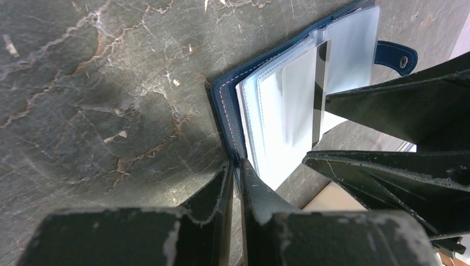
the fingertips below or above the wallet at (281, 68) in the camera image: Below.
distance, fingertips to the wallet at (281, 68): 63 millimeters.
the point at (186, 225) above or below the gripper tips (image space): Below.
